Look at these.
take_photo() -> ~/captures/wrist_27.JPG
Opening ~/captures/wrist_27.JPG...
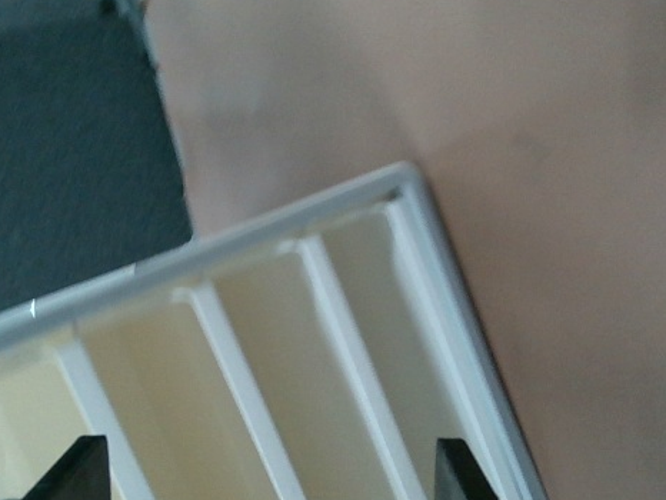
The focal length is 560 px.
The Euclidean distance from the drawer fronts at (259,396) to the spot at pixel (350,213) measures 119mm.
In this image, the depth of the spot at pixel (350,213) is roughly 330mm.
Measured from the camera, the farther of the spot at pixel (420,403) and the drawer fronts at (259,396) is the spot at pixel (420,403).
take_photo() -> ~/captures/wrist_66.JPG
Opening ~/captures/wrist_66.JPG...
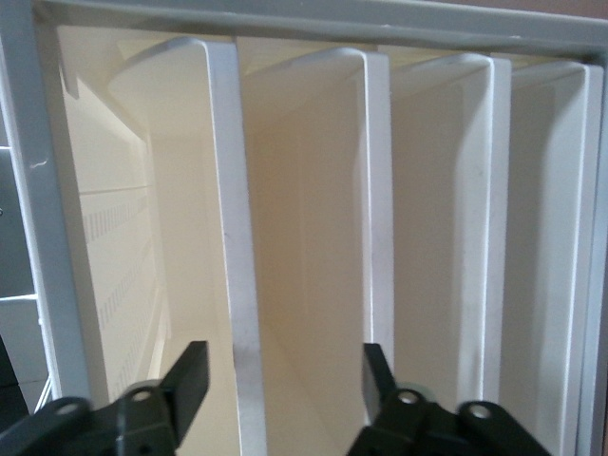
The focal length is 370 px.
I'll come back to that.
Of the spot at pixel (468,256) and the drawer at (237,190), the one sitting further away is the spot at pixel (468,256).
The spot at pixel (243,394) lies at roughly 150mm from the camera.
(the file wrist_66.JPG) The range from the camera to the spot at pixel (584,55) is 198mm.
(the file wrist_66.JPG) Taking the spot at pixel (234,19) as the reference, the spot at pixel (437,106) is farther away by 82mm.
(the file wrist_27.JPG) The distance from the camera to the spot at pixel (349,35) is 362mm.
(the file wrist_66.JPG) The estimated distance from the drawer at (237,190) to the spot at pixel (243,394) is 83mm.
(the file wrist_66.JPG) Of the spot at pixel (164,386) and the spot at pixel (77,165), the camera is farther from the spot at pixel (77,165).
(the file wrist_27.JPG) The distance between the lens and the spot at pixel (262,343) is 313mm.
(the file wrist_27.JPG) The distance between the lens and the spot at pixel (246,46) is 471mm.
